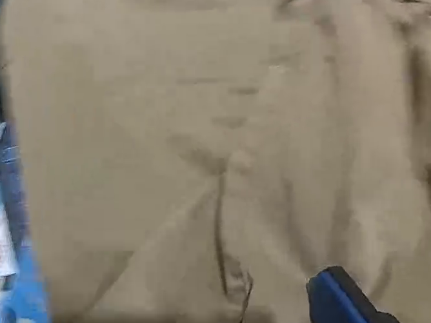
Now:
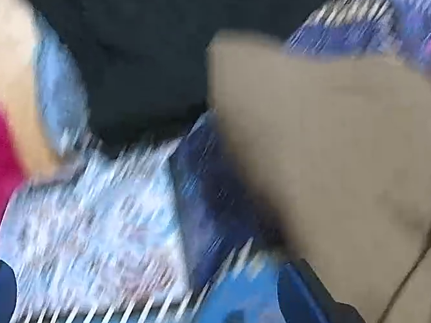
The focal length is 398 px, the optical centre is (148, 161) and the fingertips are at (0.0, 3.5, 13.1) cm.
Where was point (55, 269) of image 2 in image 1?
out of view
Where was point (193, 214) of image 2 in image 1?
[13, 186]
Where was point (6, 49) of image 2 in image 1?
out of view
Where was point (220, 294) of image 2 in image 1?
[31, 266]
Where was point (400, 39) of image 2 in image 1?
out of view
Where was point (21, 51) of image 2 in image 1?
out of view
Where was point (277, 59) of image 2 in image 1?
out of view
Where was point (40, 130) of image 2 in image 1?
out of view
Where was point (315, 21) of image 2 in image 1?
out of view
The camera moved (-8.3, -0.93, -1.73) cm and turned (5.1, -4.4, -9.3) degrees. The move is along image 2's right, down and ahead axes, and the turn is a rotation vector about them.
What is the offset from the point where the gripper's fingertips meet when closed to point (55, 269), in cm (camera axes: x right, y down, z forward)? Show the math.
Match in image 1: out of view, so can't triangulate
Depth ~ 22.3 cm
Right of the camera ~ -5.5 cm
Down from the camera ~ 6.3 cm
From the fingertips = (right, down, depth) - fingertips = (-5.5, 6.3, 22.3) - (0.0, 3.5, 13.1) = (-5.5, 2.8, 9.2) cm
Between the fingers? no
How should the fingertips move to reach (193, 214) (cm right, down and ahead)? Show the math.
Match in image 1: (13, 186)
Lens distortion: small
With the camera's turn undone = (13, 186) rotated by (-5.1, 4.4, 9.3) degrees = (40, 201)
Parallax in x = 40 - 193 = -153 px
Pixels from centre = 40 - 148 = -108 px
Depth = (focal length * move right - pixels from centre * move ahead) / parallax = (398 * (-8.3) - (-108) * (-1.73)) / (-153) = (-3303.4 - 186.84) / (-153) = -3490.24 / (-153) = 22.8 cm
Right of the camera = (x - centre x) * depth / focal length = (193 - 148) * 22.8 / 398 = 2.6 cm
Down from the camera = (y - centre y) * depth / focal length = (214 - 161) * 22.8 / 398 = 3.0 cm
From the fingertips = (right, down, depth) - fingertips = (2.6, 3.0, 22.8) - (0.0, 3.5, 13.1) = (2.6, -0.5, 9.7) cm
Between the fingers? no
